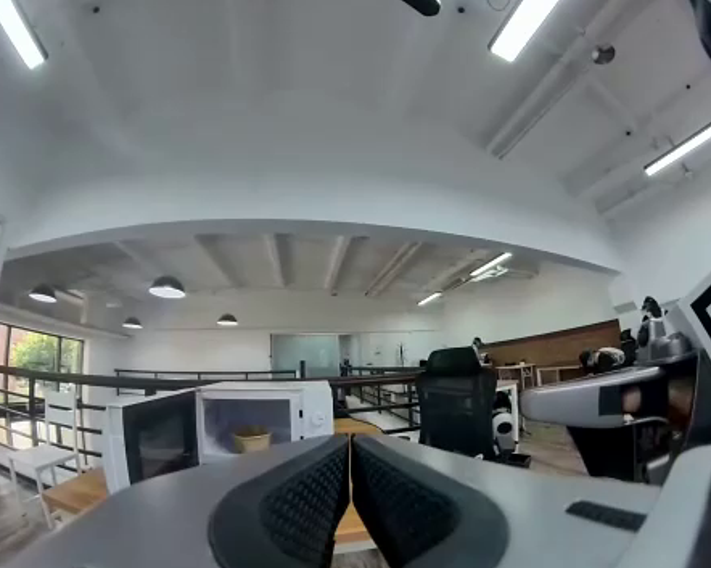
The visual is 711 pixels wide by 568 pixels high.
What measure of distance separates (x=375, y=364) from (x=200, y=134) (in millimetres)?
4891

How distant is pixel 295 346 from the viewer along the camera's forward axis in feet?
16.642

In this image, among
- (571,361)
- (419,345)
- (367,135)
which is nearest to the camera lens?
(367,135)

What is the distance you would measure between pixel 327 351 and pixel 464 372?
13.802 ft

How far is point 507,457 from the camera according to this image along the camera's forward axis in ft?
2.860

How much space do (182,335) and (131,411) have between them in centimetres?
541.9

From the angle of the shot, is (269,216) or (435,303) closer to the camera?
(269,216)

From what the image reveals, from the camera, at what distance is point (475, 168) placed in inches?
97.22

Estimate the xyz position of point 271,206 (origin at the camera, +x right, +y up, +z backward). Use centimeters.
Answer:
(-63.1, 59.5, -176.4)

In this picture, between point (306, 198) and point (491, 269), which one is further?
point (491, 269)

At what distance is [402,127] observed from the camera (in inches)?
92.30

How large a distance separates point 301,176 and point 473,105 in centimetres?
209.2

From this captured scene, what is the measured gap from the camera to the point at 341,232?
1985mm

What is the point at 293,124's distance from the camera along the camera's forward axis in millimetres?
2049

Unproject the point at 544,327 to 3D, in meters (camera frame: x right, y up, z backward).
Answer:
(3.667, -0.739, -3.973)

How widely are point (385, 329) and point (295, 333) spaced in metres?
2.047

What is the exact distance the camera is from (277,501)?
0.169ft

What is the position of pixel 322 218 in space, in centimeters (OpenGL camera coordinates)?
(-24.9, 50.7, -183.5)

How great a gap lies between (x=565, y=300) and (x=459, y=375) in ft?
13.595

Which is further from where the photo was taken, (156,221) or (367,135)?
(367,135)

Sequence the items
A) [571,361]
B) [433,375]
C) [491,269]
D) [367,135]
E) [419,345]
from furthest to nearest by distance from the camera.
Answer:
[419,345]
[491,269]
[571,361]
[367,135]
[433,375]

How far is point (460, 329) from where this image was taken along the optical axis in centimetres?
512.8

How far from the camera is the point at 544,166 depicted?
9.192ft
